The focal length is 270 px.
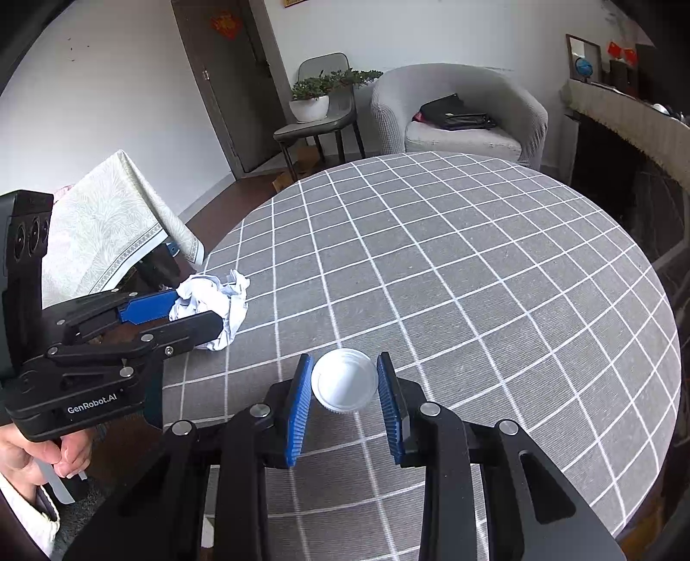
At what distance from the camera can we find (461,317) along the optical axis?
15.5 cm

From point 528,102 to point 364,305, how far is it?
1.092m

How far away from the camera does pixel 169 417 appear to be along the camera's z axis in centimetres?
14.4

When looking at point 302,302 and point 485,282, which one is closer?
point 485,282

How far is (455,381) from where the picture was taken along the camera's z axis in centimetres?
12.8

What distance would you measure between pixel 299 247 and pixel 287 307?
72 mm

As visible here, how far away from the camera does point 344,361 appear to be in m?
0.122

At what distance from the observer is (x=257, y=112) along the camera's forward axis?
2098 mm

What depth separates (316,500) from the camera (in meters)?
0.100

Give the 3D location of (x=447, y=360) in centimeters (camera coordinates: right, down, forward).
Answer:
(5.9, 3.9, 13.8)

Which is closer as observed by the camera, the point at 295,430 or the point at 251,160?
the point at 295,430

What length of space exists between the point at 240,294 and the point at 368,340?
88 millimetres

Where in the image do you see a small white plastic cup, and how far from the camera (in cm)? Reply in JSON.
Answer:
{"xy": [344, 382], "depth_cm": 11.6}

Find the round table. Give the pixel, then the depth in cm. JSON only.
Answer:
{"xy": [475, 268], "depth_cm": 17.9}

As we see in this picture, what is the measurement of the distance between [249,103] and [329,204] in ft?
8.436

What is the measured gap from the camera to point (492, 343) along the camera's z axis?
0.450ft

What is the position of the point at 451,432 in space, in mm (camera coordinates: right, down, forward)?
(31, 41, 64)

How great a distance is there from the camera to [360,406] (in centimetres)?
11.1

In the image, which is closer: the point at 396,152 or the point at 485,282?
the point at 485,282
